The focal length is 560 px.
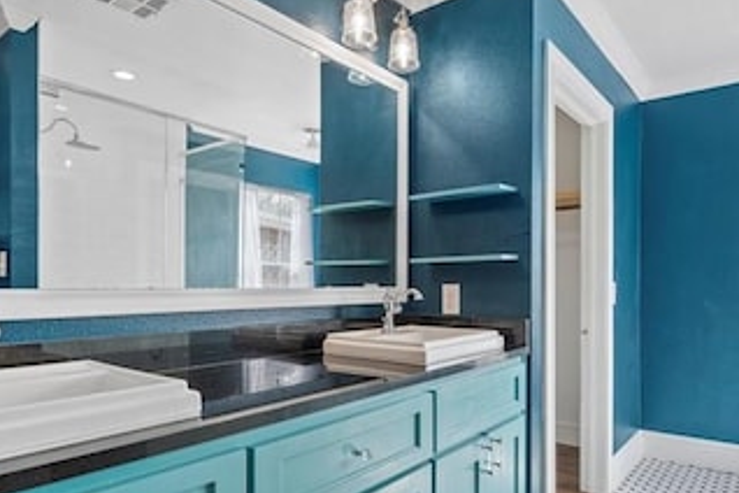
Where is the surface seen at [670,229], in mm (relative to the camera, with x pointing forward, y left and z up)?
(3534, -1901, 96)

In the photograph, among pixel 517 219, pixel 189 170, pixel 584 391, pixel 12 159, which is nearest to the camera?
pixel 12 159

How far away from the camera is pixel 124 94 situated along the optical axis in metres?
1.48

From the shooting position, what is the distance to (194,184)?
5.32 ft

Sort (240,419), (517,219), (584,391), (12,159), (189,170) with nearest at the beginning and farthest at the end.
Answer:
(240,419) < (12,159) < (189,170) < (517,219) < (584,391)

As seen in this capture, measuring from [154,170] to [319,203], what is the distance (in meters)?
0.68

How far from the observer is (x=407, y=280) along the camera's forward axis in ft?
7.87

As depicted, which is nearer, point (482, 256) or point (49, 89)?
point (49, 89)

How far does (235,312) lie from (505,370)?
36.6 inches

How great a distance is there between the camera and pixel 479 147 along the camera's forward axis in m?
2.27

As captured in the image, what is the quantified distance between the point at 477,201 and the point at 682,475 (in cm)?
227

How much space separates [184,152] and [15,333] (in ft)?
2.13

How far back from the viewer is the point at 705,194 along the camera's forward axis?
342 centimetres

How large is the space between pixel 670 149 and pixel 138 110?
129 inches

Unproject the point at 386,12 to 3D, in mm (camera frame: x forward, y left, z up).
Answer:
(2464, -73, 990)

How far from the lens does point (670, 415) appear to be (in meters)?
3.46

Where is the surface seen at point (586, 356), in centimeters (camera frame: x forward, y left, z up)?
(305, -121, -63)

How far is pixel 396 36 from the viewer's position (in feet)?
7.30

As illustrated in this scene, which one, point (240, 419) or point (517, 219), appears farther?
point (517, 219)

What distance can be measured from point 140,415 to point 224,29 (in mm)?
1280

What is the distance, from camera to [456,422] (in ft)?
5.27

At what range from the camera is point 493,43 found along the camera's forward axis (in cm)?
226

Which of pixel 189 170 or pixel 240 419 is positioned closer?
pixel 240 419
